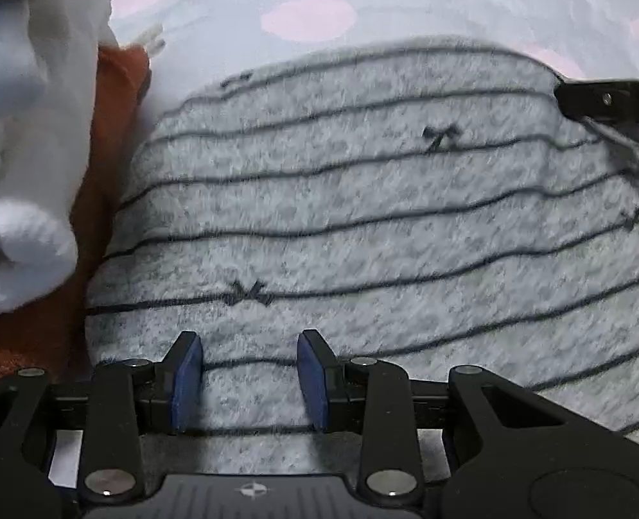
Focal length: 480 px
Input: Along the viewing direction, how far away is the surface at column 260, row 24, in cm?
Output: 32.6
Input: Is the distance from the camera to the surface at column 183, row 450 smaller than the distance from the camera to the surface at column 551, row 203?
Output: yes
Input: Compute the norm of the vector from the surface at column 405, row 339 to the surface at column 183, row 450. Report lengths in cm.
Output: 8.7
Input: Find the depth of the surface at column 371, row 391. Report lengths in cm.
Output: 9.5
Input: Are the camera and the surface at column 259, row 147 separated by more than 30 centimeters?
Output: no
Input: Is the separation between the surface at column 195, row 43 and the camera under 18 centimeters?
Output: no
